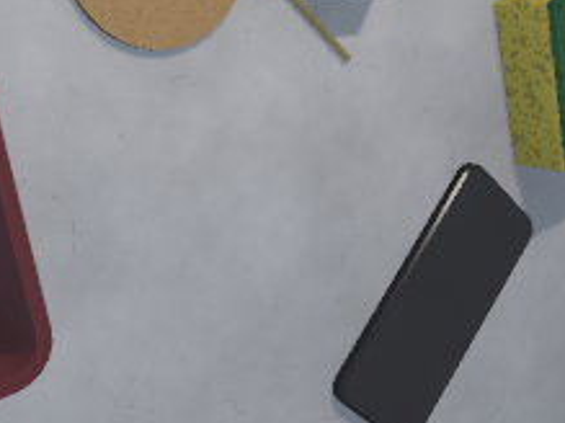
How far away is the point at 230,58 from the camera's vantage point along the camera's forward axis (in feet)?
1.406

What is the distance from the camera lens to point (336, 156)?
0.477 m

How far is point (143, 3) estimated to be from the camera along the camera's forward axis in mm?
392

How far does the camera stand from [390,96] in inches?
19.39

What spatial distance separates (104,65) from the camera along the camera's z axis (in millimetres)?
390

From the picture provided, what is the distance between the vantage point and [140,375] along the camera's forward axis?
16.89 inches

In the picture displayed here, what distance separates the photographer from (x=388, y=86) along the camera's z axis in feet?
1.608

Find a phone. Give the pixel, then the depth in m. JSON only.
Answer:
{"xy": [434, 305], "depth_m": 0.528}

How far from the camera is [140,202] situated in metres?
0.413
